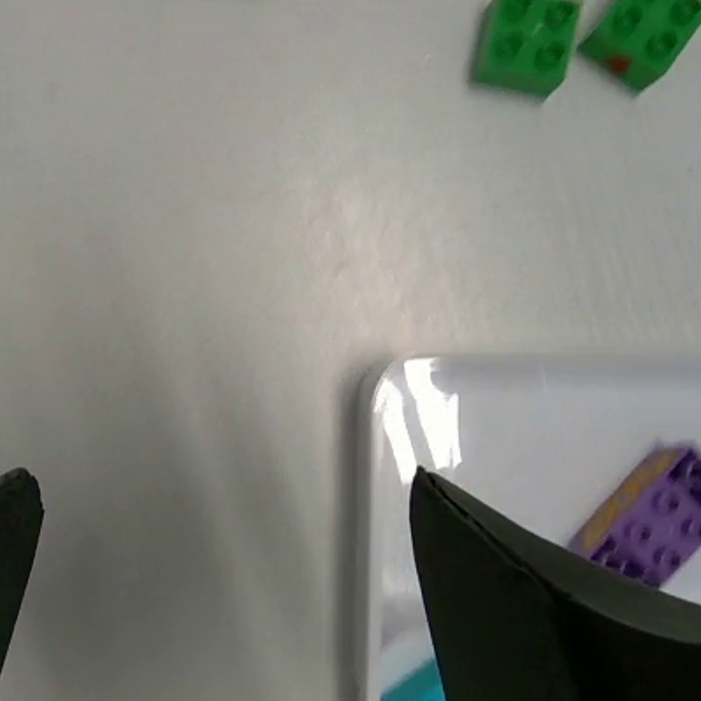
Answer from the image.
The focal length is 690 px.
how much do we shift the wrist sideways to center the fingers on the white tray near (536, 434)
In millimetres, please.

right by 123 millimetres

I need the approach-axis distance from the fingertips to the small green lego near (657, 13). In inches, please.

7.7 inches

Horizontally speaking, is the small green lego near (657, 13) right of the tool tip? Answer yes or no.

yes

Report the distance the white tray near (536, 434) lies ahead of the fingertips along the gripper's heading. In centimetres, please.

9.1 centimetres

